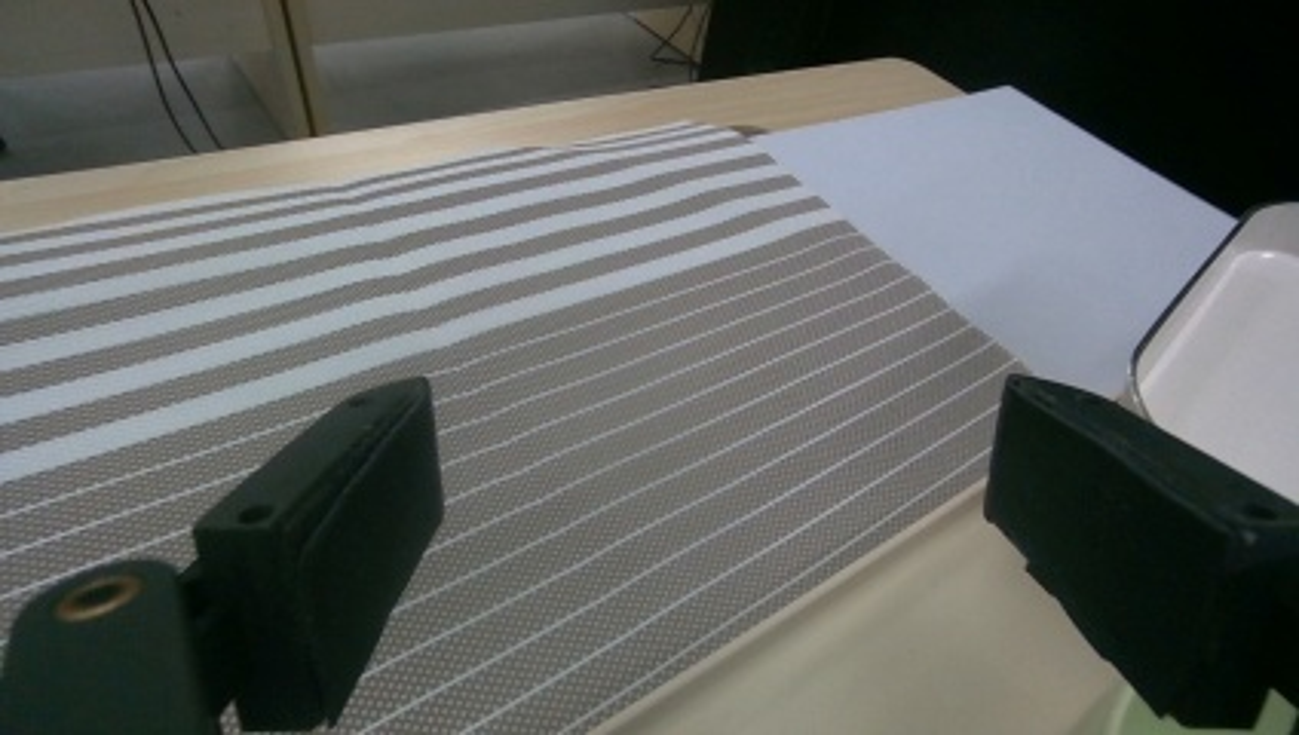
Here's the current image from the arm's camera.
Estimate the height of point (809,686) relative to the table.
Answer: 0.0 inches
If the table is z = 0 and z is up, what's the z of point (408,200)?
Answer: 0.6 inches
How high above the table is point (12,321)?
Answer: 0.6 inches
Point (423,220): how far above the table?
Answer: 0.6 inches
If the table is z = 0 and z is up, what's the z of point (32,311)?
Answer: 0.6 inches
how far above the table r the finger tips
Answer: 4.2 inches
